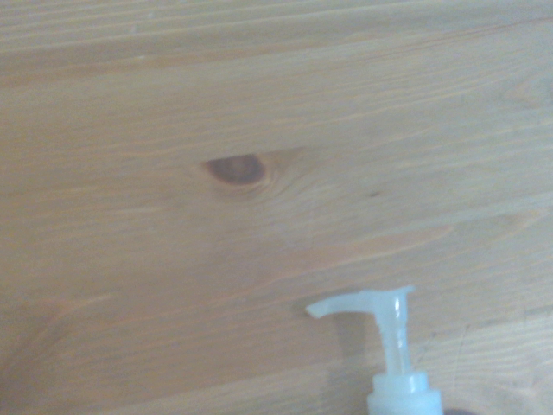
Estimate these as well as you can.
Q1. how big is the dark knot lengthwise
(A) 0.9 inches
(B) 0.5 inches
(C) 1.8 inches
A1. (A)

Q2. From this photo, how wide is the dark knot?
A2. 0.5 inches

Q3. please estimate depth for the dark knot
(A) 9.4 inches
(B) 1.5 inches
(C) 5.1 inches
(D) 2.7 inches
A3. (A)

